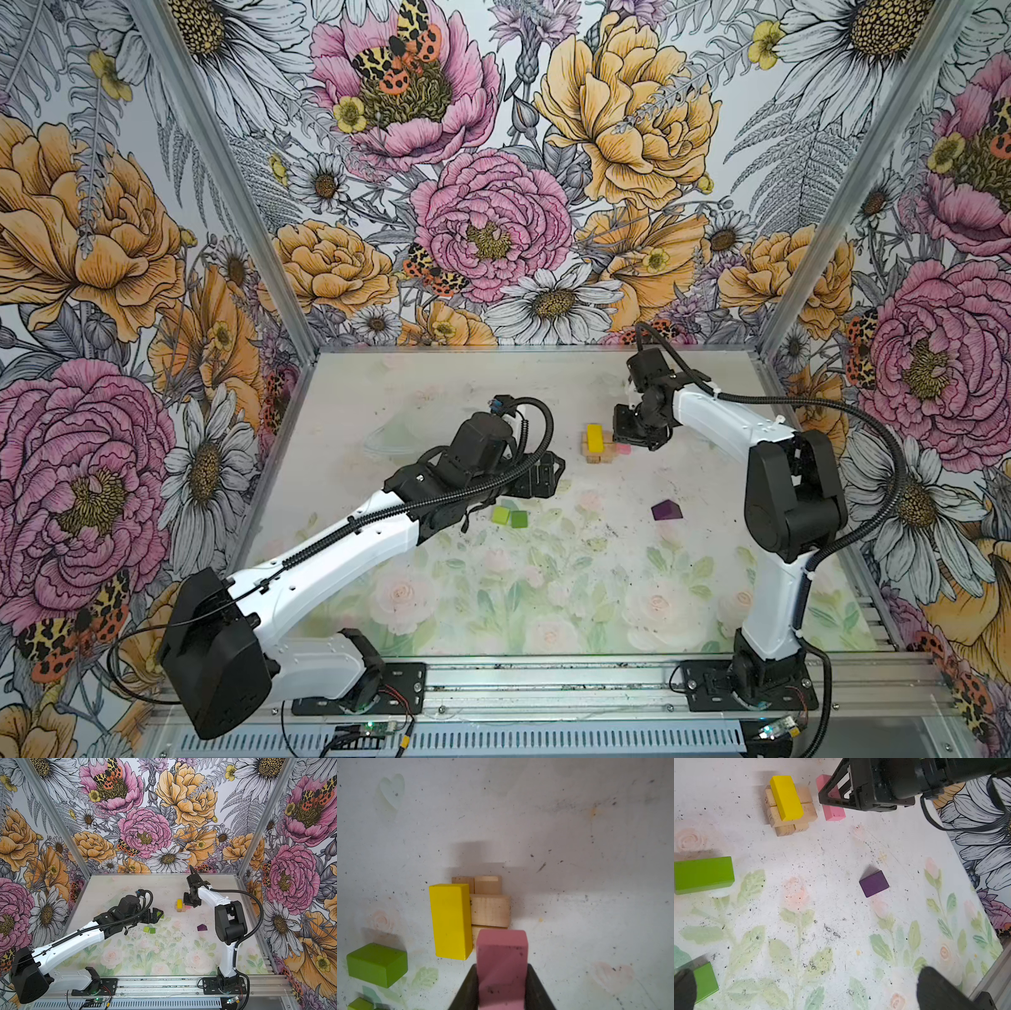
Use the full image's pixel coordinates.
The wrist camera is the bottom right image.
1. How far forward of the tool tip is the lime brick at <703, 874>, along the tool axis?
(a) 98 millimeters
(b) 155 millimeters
b
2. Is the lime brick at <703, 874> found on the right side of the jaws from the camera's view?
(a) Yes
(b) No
b
